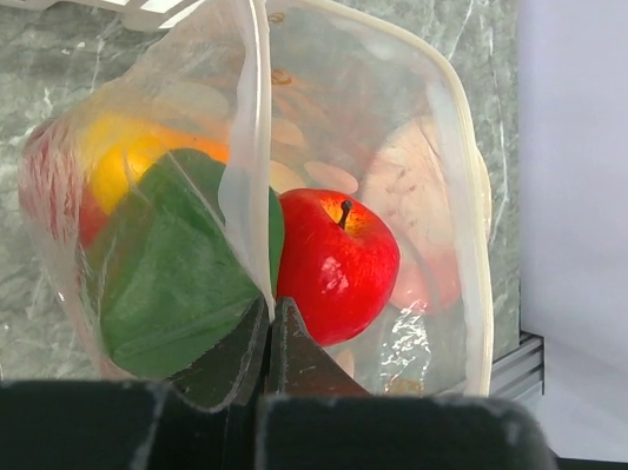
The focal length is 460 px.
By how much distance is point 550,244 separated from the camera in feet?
2.122

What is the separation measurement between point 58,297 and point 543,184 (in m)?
0.601

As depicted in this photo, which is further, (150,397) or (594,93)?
(594,93)

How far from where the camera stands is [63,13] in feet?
0.939

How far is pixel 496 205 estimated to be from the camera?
0.593 metres

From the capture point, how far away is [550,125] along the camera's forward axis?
24.49 inches

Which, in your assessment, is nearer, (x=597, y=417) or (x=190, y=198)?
(x=190, y=198)

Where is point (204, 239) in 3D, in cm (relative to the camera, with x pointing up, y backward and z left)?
(-0.2, -15.3, 3.7)

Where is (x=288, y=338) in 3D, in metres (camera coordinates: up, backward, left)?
(-0.023, -0.102, 0.006)

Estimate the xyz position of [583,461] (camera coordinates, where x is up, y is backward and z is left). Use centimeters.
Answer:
(-9.2, -18.7, -11.0)

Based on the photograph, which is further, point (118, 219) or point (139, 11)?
point (139, 11)

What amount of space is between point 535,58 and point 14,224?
62.5cm

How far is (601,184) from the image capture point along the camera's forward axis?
1.922ft

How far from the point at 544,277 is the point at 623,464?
52.5 cm

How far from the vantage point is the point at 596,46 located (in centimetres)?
56.5

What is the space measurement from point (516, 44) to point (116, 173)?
581mm

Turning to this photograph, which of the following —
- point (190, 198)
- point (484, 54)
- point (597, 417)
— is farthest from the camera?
point (597, 417)

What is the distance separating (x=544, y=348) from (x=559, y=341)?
0.027 meters

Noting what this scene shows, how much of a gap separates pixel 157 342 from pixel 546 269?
0.633m

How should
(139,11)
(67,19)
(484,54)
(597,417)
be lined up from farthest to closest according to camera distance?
(597,417)
(484,54)
(67,19)
(139,11)

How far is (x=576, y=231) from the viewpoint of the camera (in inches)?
24.38

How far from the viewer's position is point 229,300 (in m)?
0.150

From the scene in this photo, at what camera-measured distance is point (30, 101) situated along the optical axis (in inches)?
10.94
